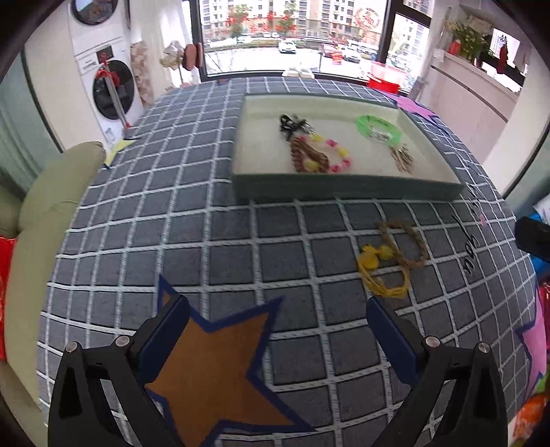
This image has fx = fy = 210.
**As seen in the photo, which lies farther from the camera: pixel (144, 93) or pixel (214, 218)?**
pixel (144, 93)

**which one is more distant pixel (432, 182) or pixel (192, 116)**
pixel (192, 116)

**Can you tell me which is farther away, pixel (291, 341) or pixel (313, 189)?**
pixel (313, 189)

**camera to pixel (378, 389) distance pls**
113mm

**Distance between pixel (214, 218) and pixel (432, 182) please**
234mm

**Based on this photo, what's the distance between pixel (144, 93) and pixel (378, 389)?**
2131mm

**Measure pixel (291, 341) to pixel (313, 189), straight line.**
132mm

